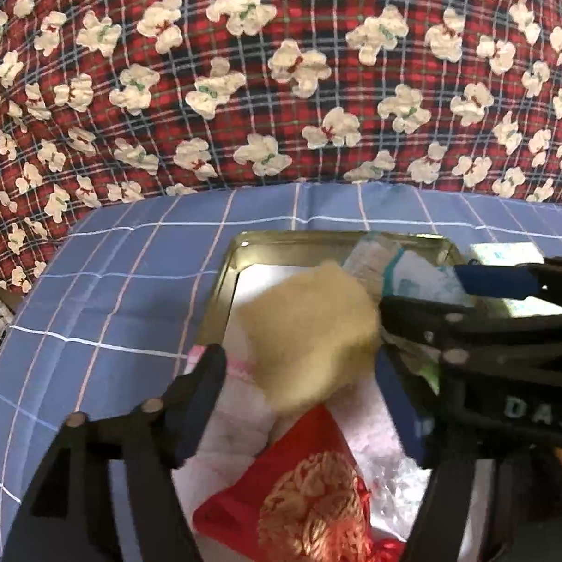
[request] In the real world, how wide is the yellow sponge cloth seen at [311, 329] in centimeters? No need to be exact. Number only.
[reply] 7
[request] How much distance separates the camera from the red pouch seen at [298, 504] in centimeters? No need to be exact. Number only.
[reply] 8
